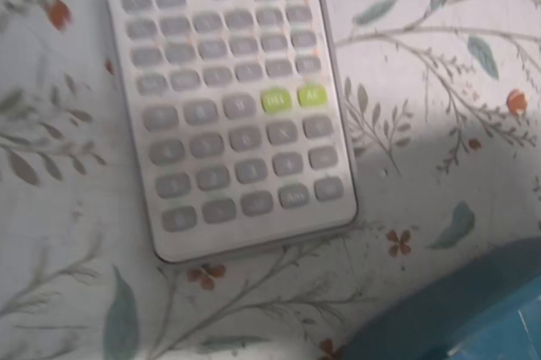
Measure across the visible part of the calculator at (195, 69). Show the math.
True size ≈ 7.5 cm
Opposite edges: (123, 83), (327, 44)
Size in the image = √((327 − 123)² + (83 − 44)²) = 208 px
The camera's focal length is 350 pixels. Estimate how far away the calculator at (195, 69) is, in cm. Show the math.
Distance from the camera = focal length × true size / size in the image = 350 × 7.5 / 208 = 12.6 cm
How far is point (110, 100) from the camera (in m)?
0.135
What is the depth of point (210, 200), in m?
0.127
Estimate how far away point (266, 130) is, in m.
0.131
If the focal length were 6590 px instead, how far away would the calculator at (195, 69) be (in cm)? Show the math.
Distance from the camera = focal length × true size / size in the image = 6590 × 7.5 / 208 = 237.6 cm
